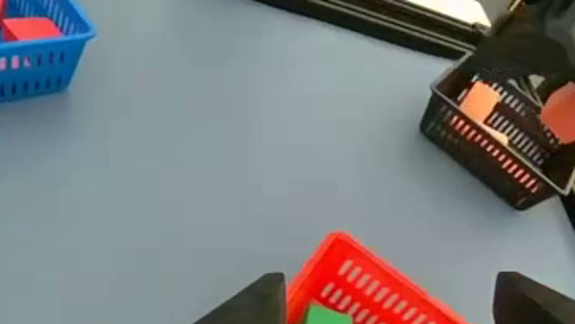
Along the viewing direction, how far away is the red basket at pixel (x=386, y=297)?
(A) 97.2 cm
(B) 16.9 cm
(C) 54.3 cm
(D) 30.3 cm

D

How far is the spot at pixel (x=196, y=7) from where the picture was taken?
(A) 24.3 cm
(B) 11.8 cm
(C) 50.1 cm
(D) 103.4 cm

C

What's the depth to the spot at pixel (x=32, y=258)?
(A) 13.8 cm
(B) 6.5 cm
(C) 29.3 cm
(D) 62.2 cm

C

